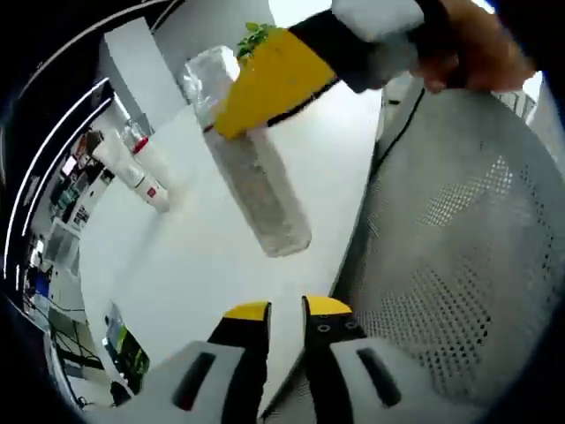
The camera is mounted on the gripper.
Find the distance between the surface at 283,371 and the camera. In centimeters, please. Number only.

12.1

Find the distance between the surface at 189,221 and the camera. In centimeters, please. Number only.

26.4

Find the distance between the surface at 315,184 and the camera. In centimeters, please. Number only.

23.7

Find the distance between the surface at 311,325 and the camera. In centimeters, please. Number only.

7.9

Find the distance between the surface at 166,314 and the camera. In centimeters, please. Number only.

18.0

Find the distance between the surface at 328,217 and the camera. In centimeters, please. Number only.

20.2

